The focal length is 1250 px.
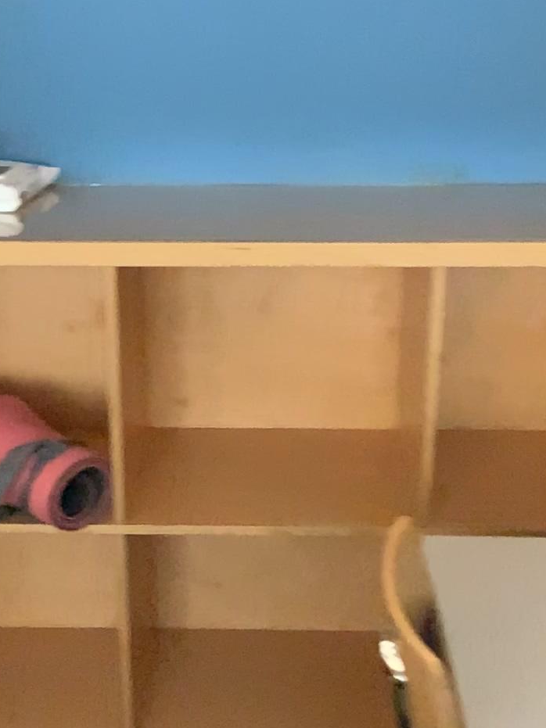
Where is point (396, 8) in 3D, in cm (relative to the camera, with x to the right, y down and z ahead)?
(23, -65, 230)

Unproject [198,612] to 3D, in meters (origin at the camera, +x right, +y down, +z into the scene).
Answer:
(-0.16, 0.54, 2.72)

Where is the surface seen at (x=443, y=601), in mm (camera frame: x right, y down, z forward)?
(222, 309, 1625)

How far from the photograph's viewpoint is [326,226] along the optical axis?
85.6 inches

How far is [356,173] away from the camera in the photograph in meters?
2.40

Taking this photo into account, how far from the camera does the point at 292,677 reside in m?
2.58

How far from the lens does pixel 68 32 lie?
232 centimetres

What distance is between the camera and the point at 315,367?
8.32 ft

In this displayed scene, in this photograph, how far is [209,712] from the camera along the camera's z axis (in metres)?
2.49

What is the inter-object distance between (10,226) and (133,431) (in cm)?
49

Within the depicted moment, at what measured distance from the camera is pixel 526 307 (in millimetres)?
2507

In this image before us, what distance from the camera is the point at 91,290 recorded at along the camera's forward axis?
7.86 ft

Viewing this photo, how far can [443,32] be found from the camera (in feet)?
7.60
